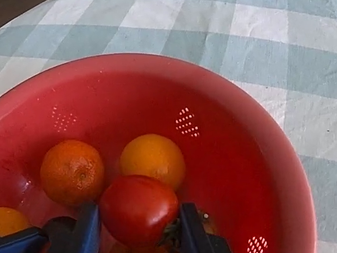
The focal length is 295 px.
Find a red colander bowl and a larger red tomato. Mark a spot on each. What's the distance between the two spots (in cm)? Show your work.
Red colander bowl: at (289, 168), depth ≈ 10.9 cm
Larger red tomato: at (139, 209), depth ≈ 11.3 cm
Gap across the image ≈ 6.4 cm
Depth gap = 11.3 − 10.9 = 0.4 cm
Distance = √(gap across the image² + depth gap²) = √(6.4² + 0.4²) = 6.4 cm
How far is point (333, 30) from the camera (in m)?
0.22
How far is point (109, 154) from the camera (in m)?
0.19
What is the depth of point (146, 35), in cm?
26.3
